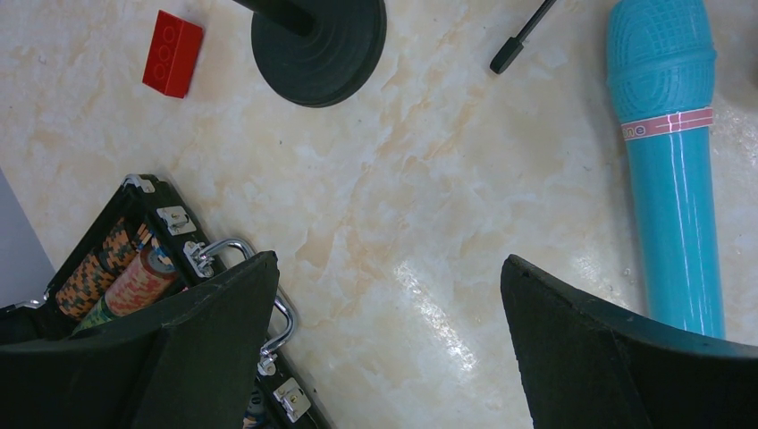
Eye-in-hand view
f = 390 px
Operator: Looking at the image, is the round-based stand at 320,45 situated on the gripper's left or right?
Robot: left
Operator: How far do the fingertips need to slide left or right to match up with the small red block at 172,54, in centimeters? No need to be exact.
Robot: left: 18 centimeters
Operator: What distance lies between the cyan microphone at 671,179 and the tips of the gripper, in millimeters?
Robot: 153 millimeters
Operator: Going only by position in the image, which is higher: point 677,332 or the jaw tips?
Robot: the jaw tips
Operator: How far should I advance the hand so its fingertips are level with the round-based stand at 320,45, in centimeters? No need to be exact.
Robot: 19 centimeters
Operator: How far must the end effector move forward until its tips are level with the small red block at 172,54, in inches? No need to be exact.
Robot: 9 inches
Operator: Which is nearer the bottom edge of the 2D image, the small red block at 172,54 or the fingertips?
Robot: the fingertips
